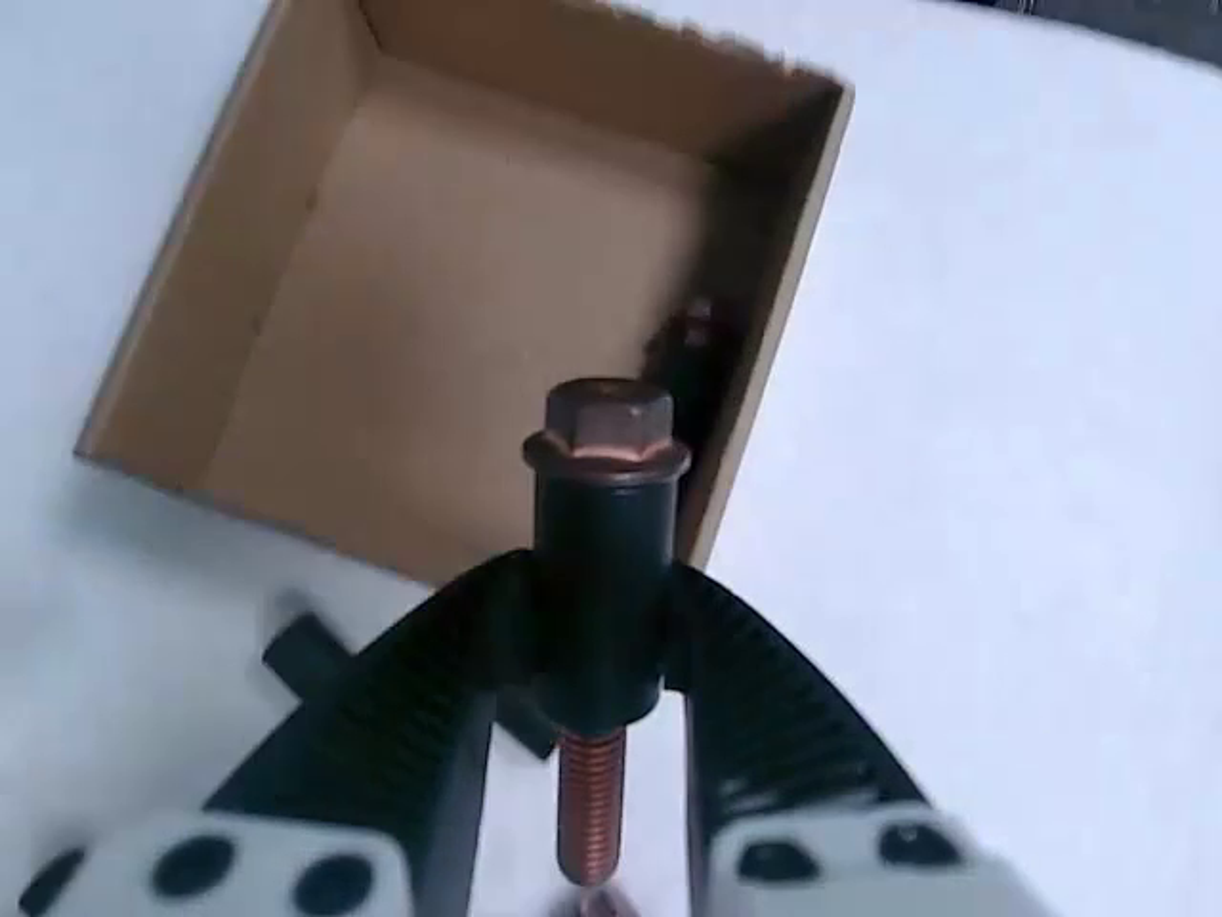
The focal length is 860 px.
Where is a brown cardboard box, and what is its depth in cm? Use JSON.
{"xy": [461, 205], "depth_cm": 27.3}
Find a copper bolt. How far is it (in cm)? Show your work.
Position in the image: (592, 763)
Edge pixels: (558, 805), (621, 807)
Size in pixels = √((621 − 558)² + (807 − 805)²) = 63 px
Physical size ≈ 1.1 cm
Distance = focal length × physical size ÷ size in pixels = 860 × 1.1 ÷ 63 = 15.0 cm
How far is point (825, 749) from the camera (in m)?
0.093
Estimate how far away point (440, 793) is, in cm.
8.7
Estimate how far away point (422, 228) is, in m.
0.271
